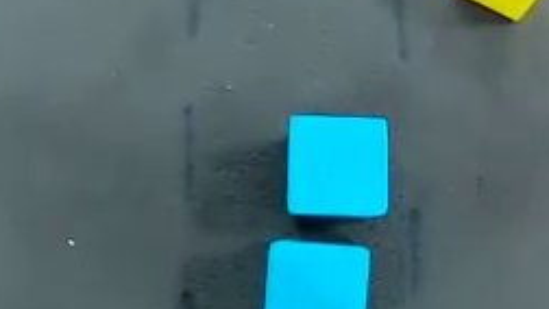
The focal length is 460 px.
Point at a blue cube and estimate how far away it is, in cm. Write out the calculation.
Location: (338, 153)
Endpoints: (338, 116), (338, 216)
Size in pixels = 216 - 116 = 100 px
Physical size ≈ 3.0 cm
Distance = focal length × physical size / size in pixels = 460 × 3.0 / 100 = 13.8 cm
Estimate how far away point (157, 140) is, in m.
0.172
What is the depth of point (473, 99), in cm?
16.7
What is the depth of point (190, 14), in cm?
17.7
